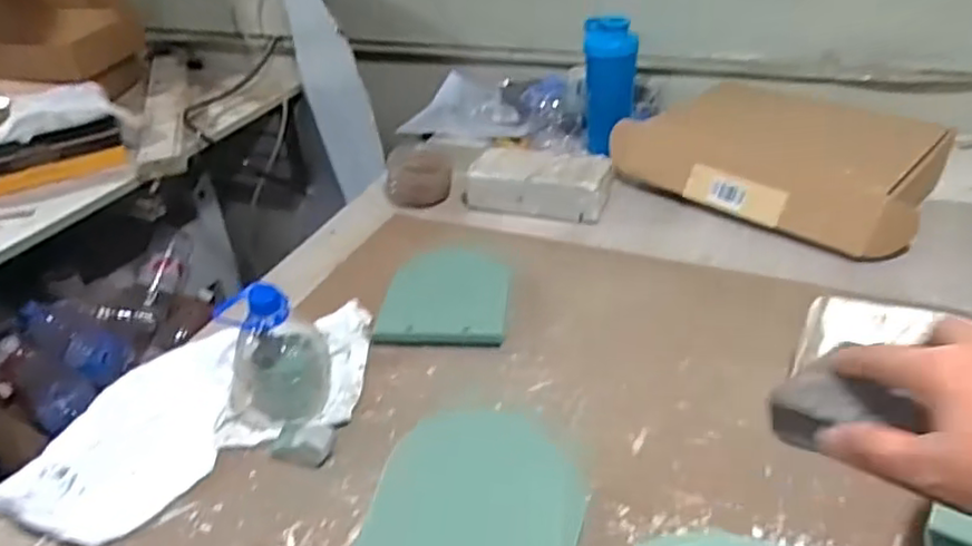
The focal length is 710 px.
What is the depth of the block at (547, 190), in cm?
108.2
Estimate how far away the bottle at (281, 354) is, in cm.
72.0
